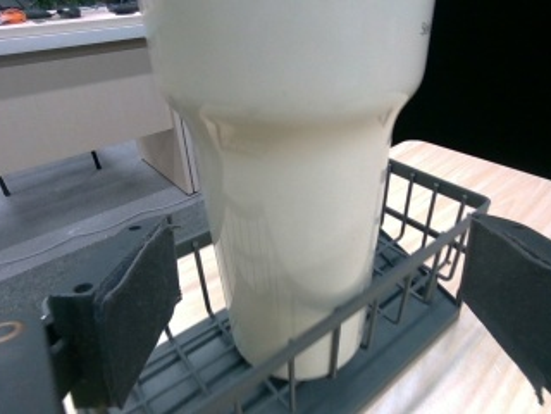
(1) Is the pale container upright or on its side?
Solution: The pale container is upright.
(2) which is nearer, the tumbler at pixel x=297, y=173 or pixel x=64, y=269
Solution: the tumbler at pixel x=297, y=173
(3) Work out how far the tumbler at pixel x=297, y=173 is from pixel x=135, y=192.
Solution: 5.6 ft
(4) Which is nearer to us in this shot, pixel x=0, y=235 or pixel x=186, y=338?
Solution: pixel x=186, y=338
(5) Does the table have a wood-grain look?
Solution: Yes, the table has a light wood-grain look.
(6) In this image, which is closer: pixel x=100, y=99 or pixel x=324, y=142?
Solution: pixel x=324, y=142
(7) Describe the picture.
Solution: A large off-white tumbler-like container stands in a dark wire basket on a light wooden table, with dark gripper fingers on either side.
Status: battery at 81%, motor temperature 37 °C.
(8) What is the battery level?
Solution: The battery level is 81%.
